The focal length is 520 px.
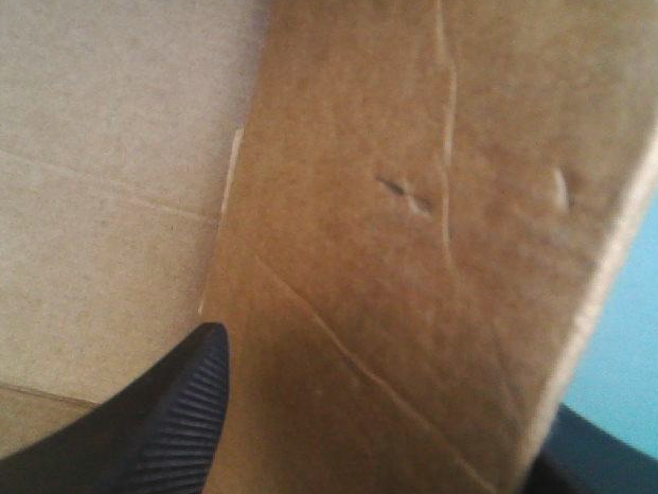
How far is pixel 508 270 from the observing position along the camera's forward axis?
76 millimetres

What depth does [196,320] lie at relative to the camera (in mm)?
189

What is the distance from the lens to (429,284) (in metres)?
0.088

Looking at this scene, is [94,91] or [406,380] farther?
[94,91]

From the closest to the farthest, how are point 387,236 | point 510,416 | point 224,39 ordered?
point 510,416 < point 387,236 < point 224,39

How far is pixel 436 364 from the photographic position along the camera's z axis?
0.085 meters

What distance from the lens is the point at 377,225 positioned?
10.1 cm

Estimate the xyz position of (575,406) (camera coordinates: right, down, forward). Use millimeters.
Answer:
(88, 57, 192)

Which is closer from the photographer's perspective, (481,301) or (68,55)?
(481,301)

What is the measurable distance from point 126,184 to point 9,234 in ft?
0.150

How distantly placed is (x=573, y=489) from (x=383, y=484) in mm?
36

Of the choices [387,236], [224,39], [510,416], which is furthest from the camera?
[224,39]

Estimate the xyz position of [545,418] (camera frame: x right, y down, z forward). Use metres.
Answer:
(0.029, 0.023, 0.071)

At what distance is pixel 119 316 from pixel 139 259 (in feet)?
0.073

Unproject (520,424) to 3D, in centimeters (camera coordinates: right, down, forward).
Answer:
(2.6, 2.4, 7.3)

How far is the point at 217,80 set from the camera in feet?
0.578

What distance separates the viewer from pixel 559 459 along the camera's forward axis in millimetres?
72

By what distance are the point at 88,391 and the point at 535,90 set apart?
0.183 meters

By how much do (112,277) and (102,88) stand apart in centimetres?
6.6

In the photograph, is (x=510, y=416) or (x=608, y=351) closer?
(x=510, y=416)

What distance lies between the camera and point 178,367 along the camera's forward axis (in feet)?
0.317

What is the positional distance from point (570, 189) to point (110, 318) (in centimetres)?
16.7

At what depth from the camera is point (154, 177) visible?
183 mm
